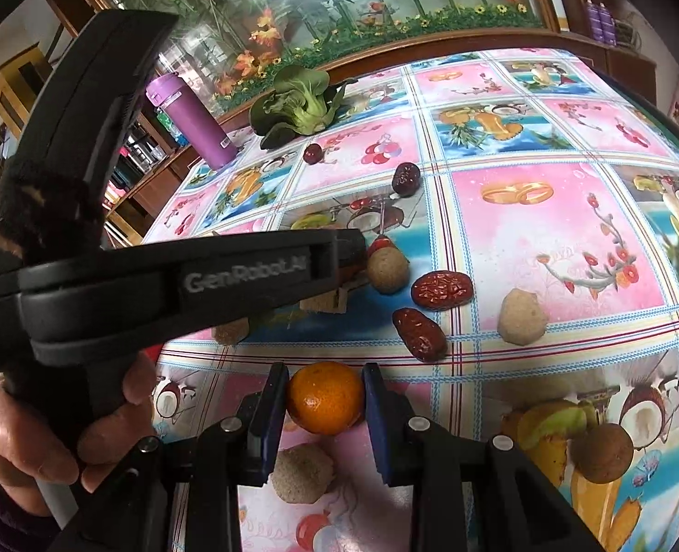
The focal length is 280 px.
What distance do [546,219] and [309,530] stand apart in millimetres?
208

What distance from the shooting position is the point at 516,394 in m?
0.09

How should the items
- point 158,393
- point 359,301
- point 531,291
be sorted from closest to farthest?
point 531,291
point 359,301
point 158,393

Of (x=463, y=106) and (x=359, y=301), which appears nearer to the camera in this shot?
(x=359, y=301)

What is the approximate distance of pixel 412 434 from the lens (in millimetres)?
71

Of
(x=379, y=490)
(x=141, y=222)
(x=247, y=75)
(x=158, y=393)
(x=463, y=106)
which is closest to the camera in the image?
(x=379, y=490)

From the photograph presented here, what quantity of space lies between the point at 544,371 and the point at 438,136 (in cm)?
21.9

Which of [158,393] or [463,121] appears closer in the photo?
[158,393]

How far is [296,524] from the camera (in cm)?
9.0

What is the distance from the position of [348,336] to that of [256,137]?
48.0 centimetres

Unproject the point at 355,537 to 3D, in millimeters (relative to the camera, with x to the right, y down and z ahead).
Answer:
(9, 107, 79)

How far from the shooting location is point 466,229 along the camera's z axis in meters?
0.16

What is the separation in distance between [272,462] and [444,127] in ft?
0.96

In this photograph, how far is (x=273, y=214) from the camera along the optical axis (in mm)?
256

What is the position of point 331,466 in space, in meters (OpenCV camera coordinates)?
(-0.002, 0.081, 0.101)

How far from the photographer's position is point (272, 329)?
0.17 metres

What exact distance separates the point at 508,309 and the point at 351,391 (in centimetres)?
7.4

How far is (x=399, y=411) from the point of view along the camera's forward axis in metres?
0.09

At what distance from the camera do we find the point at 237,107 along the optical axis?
1119 millimetres

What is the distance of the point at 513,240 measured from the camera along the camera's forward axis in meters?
0.14

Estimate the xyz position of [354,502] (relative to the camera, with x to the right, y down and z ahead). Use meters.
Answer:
(0.008, 0.094, 0.091)

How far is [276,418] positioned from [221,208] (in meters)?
0.30

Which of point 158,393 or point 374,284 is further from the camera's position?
point 158,393
